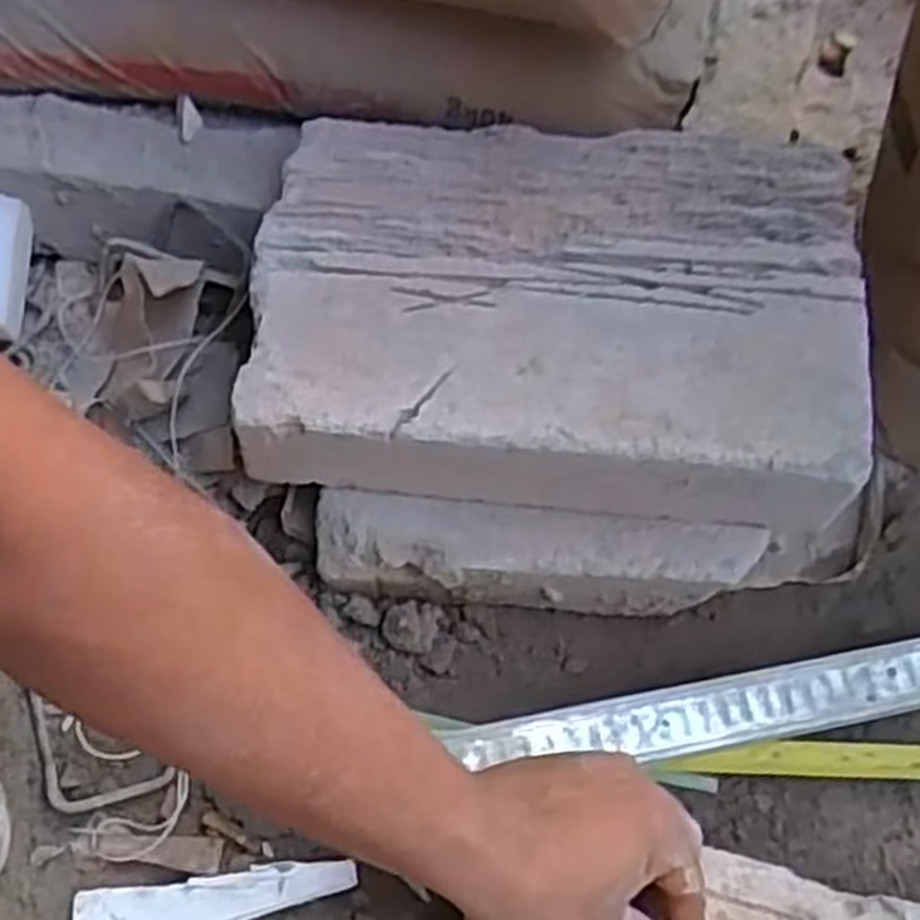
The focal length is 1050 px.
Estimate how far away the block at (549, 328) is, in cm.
55.0
